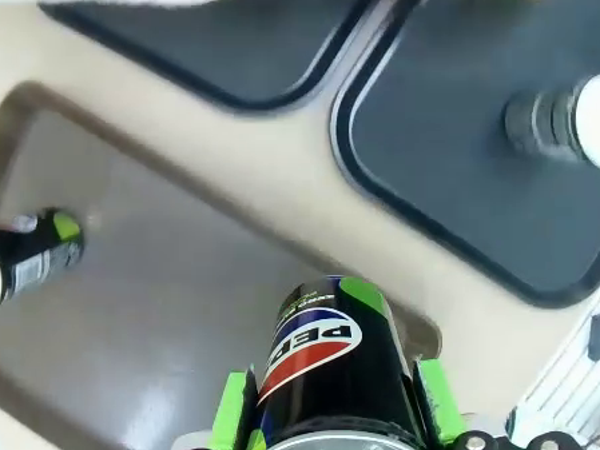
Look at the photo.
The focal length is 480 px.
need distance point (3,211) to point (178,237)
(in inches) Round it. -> About 6 in
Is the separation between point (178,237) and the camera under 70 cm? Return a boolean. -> True
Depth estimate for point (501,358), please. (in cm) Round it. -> About 38 cm
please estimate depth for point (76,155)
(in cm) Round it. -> About 34 cm
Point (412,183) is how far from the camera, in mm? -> About 348 mm
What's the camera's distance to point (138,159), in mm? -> About 345 mm
